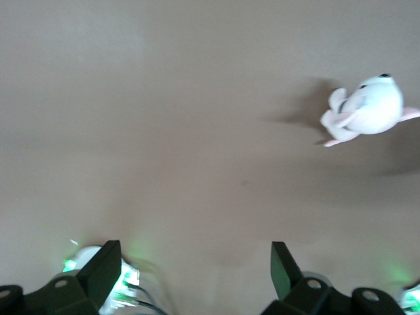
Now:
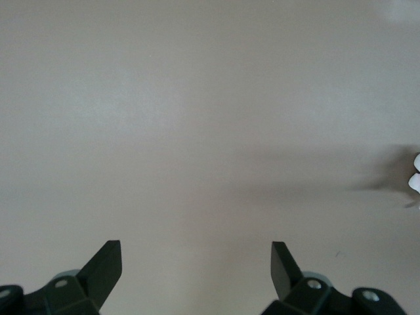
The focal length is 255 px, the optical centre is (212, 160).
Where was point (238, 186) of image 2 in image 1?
[147, 104]
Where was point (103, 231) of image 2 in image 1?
[10, 137]
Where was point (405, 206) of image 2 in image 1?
[315, 143]
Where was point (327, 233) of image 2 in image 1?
[235, 161]
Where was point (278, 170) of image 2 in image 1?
[189, 91]
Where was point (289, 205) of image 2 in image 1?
[198, 129]
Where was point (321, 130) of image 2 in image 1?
[237, 51]
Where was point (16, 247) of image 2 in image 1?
out of view
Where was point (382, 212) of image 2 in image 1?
[291, 147]
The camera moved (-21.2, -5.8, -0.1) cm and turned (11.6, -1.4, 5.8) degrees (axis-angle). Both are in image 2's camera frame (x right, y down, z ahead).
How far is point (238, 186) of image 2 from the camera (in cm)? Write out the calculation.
Same point in image 1: (147, 104)
Lens distortion: small
With the camera's turn undone = (147, 104) rotated by (-11.6, 1.4, -5.8) degrees = (152, 163)
Disparity in x = 152 − 238 = -86 px
Pixels from centre = 152 − 212 = -60 px
Depth = (focal length × move right − pixels from centre × move ahead) ÷ disparity = (255 × (-21.2) − (-60) × (-0.1)) ÷ (-86) = (-5406 − 6) ÷ (-86) = -5412 ÷ (-86) = 62.9 cm
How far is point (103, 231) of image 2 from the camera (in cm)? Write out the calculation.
Same point in image 1: (10, 137)
Lens distortion: small
With the camera's turn undone = (10, 137) rotated by (-11.6, 1.4, -5.8) degrees = (19, 209)
Disparity in x = 19 − 103 = -84 px
Pixels from centre = 19 − 212 = -193 px
Depth = (focal length × move right − pixels from centre × move ahead) ÷ disparity = (255 × (-21.2) − (-193) × (-0.1)) ÷ (-84) = (-5406 − 19.3) ÷ (-84) = -5425.3 ÷ (-84) = 64.6 cm
